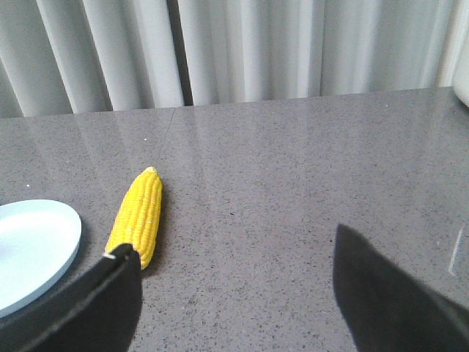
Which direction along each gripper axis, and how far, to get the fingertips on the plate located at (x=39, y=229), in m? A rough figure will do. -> left by 0.25 m, down by 0.16 m, forward by 0.31 m
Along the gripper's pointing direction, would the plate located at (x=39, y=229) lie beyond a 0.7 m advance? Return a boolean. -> false
